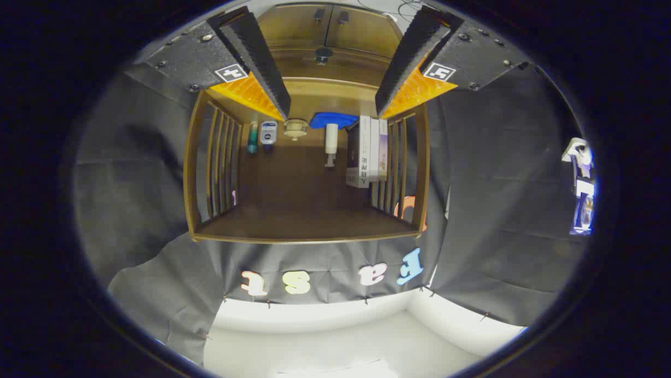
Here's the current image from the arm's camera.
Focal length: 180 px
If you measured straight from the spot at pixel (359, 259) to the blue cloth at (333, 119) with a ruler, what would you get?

They're about 102 cm apart.

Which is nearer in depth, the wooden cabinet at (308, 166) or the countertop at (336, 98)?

It looks like the countertop is nearer.

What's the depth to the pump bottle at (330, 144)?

63 cm.

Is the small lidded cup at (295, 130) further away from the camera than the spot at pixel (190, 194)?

yes

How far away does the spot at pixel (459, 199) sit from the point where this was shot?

I'd estimate 93 cm.

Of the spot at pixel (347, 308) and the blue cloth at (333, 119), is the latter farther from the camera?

no

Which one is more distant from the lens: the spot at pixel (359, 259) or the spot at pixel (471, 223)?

The spot at pixel (359, 259) lies farther out.

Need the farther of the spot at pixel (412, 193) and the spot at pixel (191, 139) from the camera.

The spot at pixel (412, 193) is the farther one.

